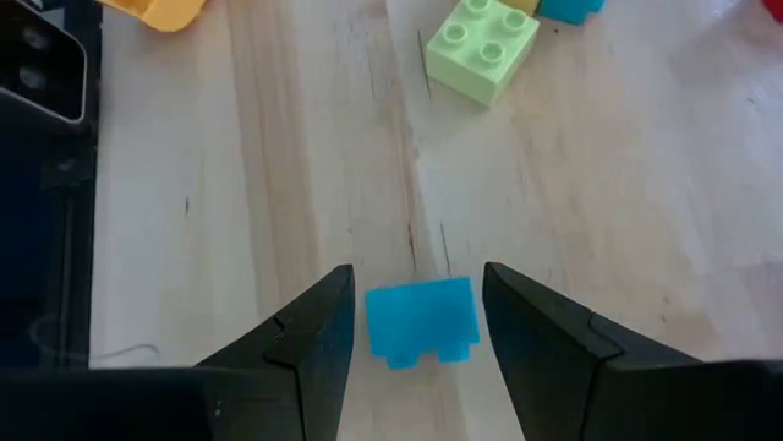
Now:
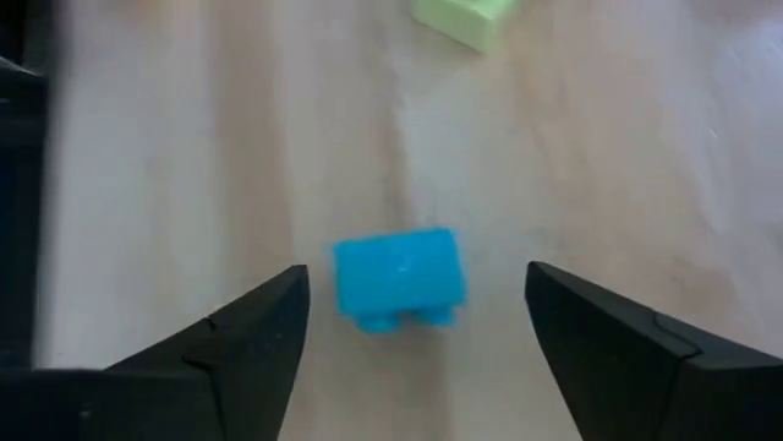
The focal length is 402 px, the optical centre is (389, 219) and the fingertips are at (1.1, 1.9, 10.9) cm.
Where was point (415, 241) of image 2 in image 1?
[435, 289]
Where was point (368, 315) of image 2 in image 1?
[397, 354]
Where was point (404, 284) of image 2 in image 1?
[428, 327]
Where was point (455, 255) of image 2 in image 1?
[473, 303]
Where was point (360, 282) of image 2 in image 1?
[388, 326]
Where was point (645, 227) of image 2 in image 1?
[635, 269]
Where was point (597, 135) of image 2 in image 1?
[593, 186]
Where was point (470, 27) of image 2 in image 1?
[479, 88]
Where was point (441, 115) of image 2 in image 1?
[452, 166]
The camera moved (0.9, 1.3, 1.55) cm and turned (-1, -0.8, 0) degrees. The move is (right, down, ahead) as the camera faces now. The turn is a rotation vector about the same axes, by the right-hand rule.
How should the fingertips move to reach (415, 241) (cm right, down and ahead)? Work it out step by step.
Match in image 1: (435, 289)
Lens distortion: small
With the camera's turn undone = (435, 289) rotated by (1, 0.8, 0) degrees = (441, 282)
Disparity in y = 282 - 241 = 41 px
Pixels from centre = 282 - 219 = 63 px
Depth = (focal length * move down - pixels from centre * move ahead) / disparity = (402 * 1.3 - 63 * 1.55) / 41 = (522.6 - 97.65) / 41 = 424.95 / 41 = 10.4 cm
Right of the camera = (x - centre x) * depth / focal length = (415 - 389) * 10.4 / 402 = 0.7 cm
Down from the camera = (y - centre y) * depth / focal length = (241 - 219) * 10.4 / 402 = 0.6 cm
From the fingertips = (right, down, depth) - fingertips = (0.7, 0.6, 10.4) - (1.1, 1.9, 10.9) = (-0.4, -1.3, -0.5) cm
If I closed now, would that point be between the fingertips? maybe
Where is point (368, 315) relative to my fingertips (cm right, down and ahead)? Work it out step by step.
Match in image 1: (397, 354)
Lens distortion: small
With the camera's turn undone = (397, 354) rotated by (1, 0.8, 0) degrees = (403, 346)
Disparity in x = 403 - 368 = 35 px
Pixels from centre = 403 - 389 = 14 px
Depth = (focal length * move right - pixels from centre * move ahead) / disparity = (402 * 0.9 - 14 * 1.55) / 35 = (361.8 - 21.7) / 35 = 340.1 / 35 = 9.7 cm
Right of the camera = (x - centre x) * depth / focal length = (368 - 389) * 9.7 / 402 = -0.5 cm
Down from the camera = (y - centre y) * depth / focal length = (315 - 219) * 9.7 / 402 = 2.3 cm
From the fingertips = (right, down, depth) - fingertips = (-0.5, 2.3, 9.7) - (1.1, 1.9, 10.9) = (-1.6, 0.4, -1.2) cm
If I closed now, would that point be between the fingertips? yes
